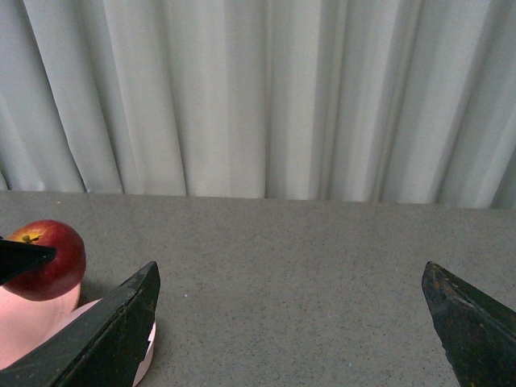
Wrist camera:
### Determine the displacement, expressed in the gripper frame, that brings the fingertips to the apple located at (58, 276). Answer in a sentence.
Relative to the jaws and in their own frame, the apple located at (58, 276) is 0.182 meters left, 0.128 meters down and 0.129 meters forward.

